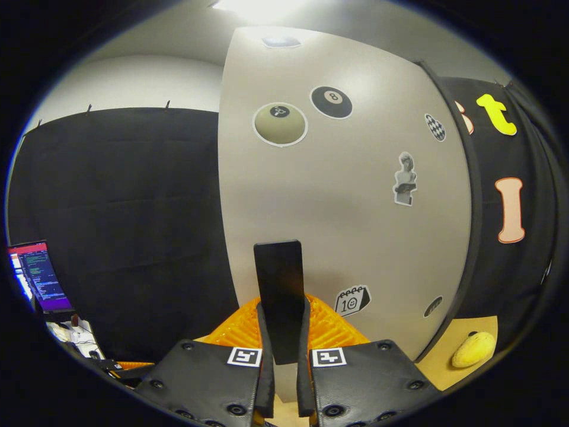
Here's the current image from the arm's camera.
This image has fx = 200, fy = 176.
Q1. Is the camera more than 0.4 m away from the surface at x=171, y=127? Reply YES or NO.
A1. YES

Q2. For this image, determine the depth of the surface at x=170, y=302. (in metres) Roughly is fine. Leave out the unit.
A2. 0.91

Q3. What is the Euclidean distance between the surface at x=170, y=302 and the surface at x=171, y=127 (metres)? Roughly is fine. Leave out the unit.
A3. 1.28

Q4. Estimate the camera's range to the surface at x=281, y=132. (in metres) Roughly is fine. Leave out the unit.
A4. 0.16

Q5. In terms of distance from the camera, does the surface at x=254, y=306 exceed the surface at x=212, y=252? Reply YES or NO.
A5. NO

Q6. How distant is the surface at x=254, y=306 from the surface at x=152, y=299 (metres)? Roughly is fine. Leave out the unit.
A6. 1.14

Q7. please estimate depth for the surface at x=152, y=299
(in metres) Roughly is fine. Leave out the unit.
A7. 0.81

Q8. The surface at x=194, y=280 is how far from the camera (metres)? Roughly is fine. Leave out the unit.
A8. 1.02

